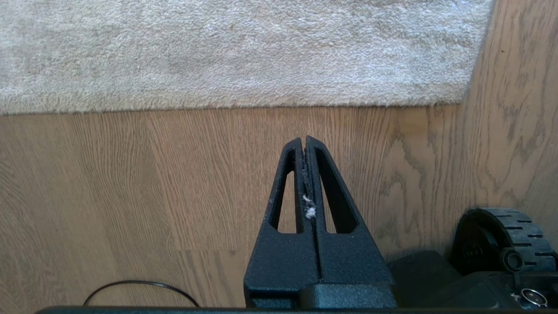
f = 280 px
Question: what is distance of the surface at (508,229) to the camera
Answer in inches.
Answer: 15.8

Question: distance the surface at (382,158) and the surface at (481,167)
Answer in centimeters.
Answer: 16.7

